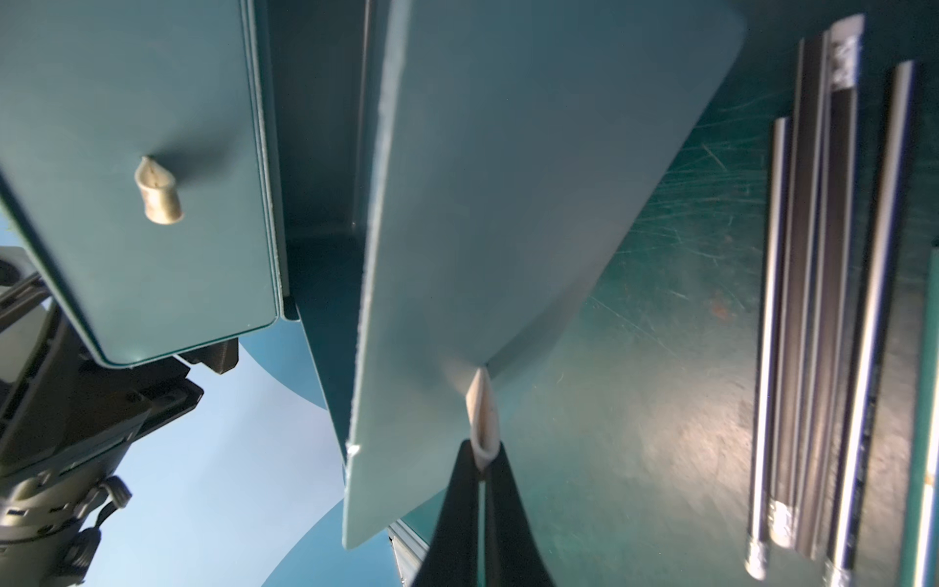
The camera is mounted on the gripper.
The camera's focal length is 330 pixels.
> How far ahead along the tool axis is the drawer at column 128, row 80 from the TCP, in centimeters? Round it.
6 cm
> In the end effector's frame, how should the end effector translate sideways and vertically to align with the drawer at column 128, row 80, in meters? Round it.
0.11 m to the left and 0.09 m up
